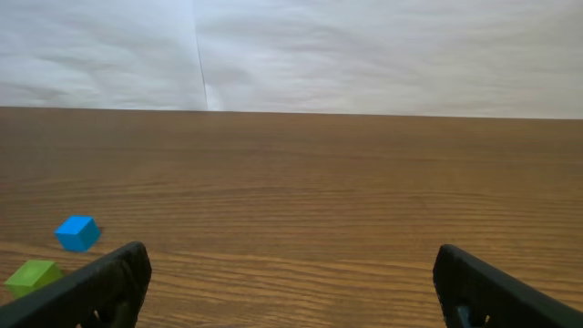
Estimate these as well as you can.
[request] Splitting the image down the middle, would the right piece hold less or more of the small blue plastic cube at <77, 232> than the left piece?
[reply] less
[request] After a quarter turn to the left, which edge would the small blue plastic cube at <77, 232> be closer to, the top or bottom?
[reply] bottom
